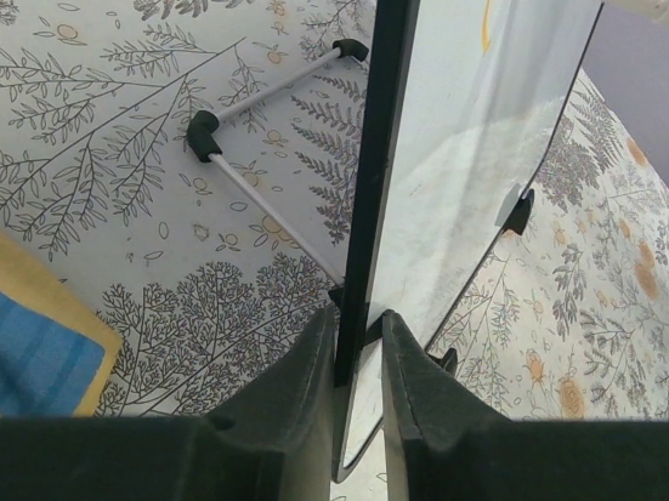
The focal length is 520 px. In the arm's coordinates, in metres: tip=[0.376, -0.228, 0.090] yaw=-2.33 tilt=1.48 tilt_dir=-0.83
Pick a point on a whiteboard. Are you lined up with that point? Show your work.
Whiteboard: at (504, 20)
Spot straight below the gripper: (361, 321)
Offset right in the picture ~ -0.007 m, after correcting for the viewing angle (in raw pixels, the point is right of the landing spot)
Offset up in the picture ~ 0.054 m
Picture right, in the arm's axes = (cos(yaw), sin(yaw)) = (cos(-2.33), sin(-2.33)) = (-0.688, -0.725)
Picture up, in the arm's axes = (-sin(yaw), cos(yaw)) = (0.725, -0.688)
Move = offset right * picture right + offset up * picture up = -0.007 * (-0.688, -0.725) + 0.054 * (0.725, -0.688) = (0.044, -0.032) m
New position = tip + move = (0.376, -0.228) + (0.044, -0.032) = (0.420, -0.260) m
Length of the move = sqrt(0.044**2 + (-0.032)**2) = 0.054 m
Lined up (within 0.02 m)? 0.054 >= 0.02, so no
